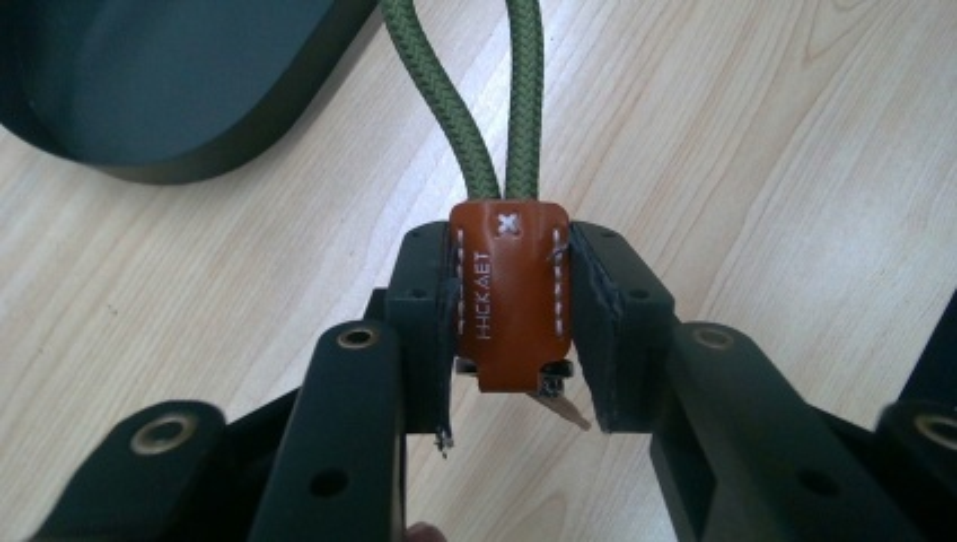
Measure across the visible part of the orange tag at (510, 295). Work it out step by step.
True size: about 3.8 cm
Endpoints: (508, 203), (514, 392)
Apparent size = sqrt((514 - 508)^2 + (392 - 203)^2) = 189 px
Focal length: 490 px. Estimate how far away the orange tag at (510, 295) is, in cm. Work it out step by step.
Distance from the camera = focal length * true size / apparent size = 490 * 3.8 / 189 = 9.9 cm
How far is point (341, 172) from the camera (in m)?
0.22
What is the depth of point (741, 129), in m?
0.22
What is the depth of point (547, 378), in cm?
10.0
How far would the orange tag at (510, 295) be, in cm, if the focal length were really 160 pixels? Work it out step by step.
Distance from the camera = focal length * true size / apparent size = 160 * 3.8 / 189 = 3.2 cm
